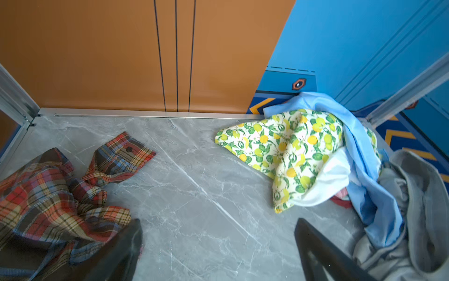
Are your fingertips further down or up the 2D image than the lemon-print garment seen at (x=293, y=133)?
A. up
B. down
B.
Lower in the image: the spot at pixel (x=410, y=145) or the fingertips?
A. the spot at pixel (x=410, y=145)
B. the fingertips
B.
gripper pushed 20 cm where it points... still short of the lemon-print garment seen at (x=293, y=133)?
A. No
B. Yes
B.
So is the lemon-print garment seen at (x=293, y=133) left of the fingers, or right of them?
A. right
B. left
A.
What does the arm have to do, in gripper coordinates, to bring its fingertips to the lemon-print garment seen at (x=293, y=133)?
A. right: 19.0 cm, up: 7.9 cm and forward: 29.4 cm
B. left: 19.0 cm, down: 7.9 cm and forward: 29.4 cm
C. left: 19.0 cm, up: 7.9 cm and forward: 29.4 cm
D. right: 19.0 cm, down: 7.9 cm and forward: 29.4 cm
D.
